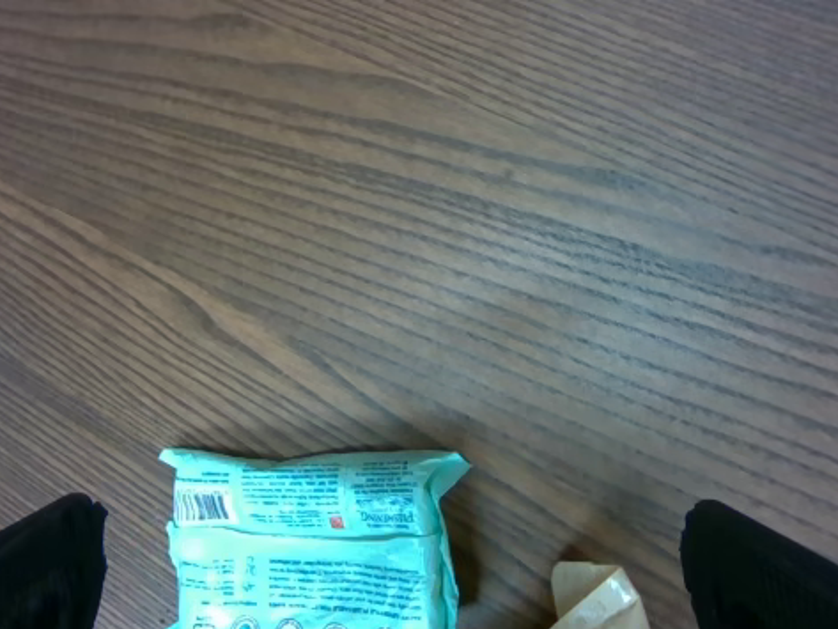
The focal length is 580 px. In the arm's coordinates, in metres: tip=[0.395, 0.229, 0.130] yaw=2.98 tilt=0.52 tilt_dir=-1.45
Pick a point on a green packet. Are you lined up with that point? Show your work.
Green packet: at (309, 537)
Going straight down, the gripper lands at: (463, 426)
Error right in the picture ≈ -0.055 m
Error up in the picture ≈ -0.039 m
Picture right, in the arm's axes = (cos(yaw), sin(yaw)) = (cos(2.98), sin(2.98)) = (-0.987, 0.161)
Picture up, in the arm's axes = (-sin(yaw), cos(yaw)) = (-0.161, -0.987)
Move = error right × picture right + error up × picture up = -0.055 × (-0.987, 0.161) + (-0.039) × (-0.161, -0.987) = (0.061, 0.030) m
Target = tip + move = (0.395, 0.229) + (0.061, 0.030) = (0.456, 0.259) m
Length of the move = √(0.061² + 0.030²) = 0.068 m
Lined up (within 0.02 m)? 0.068 ≥ 0.02, so no
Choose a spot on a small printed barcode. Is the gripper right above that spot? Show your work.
Small printed barcode: at (202, 505)
Going straight down, the gripper lands at: (463, 426)
Error right in the picture ≈ -0.102 m
Error up in the picture ≈ -0.032 m
Picture right, in the arm's axes = (cos(yaw), sin(yaw)) = (cos(2.98), sin(2.98)) = (-0.987, 0.161)
Picture up, in the arm's axes = (-sin(yaw), cos(yaw)) = (-0.161, -0.987)
Move = error right × picture right + error up × picture up = -0.102 × (-0.987, 0.161) + (-0.032) × (-0.161, -0.987) = (0.106, 0.015) m
Target = tip + move = (0.395, 0.229) + (0.106, 0.015) = (0.501, 0.244) m
Length of the move = √(0.106² + 0.015²) = 0.107 m
Lined up (within 0.02 m)? 0.107 ≥ 0.02, so no
